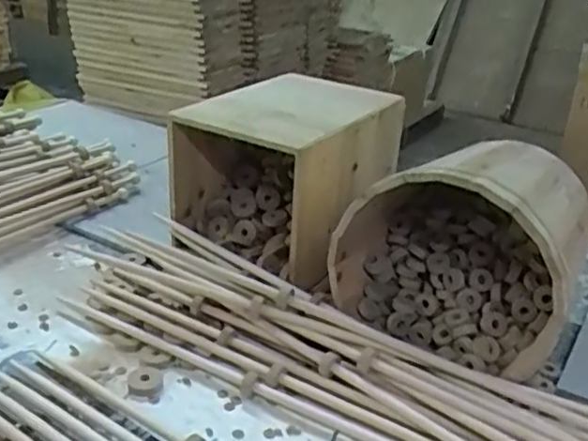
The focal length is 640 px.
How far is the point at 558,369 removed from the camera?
26.82 inches

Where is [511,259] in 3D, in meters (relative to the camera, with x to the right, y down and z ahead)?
(0.232, 0.042, 0.689)

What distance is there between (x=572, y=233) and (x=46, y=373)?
1.787ft

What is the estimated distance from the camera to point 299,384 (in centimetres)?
62.5

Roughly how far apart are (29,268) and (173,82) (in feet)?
2.35

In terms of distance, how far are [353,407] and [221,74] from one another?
0.91 m

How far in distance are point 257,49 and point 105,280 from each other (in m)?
0.79

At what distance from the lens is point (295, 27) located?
5.092ft

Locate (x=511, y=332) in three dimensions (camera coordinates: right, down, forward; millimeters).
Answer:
(219, 113, 648)

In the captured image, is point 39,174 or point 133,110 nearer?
point 39,174

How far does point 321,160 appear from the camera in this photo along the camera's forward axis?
72.1 cm

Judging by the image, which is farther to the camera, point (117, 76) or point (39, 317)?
point (117, 76)

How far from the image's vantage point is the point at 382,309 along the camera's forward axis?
0.70 metres

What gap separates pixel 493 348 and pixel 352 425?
0.520ft

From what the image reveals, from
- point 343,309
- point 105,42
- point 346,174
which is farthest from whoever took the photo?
point 105,42

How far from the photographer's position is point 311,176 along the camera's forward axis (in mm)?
713

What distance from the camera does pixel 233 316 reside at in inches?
27.64

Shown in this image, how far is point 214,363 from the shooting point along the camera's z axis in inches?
26.55

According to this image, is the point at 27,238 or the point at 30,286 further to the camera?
the point at 27,238

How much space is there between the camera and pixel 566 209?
0.63 metres

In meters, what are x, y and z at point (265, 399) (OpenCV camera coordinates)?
(-0.028, 0.175, 0.625)

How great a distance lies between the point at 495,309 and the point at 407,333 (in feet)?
0.31

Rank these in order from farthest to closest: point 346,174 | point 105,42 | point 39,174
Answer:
point 105,42, point 39,174, point 346,174
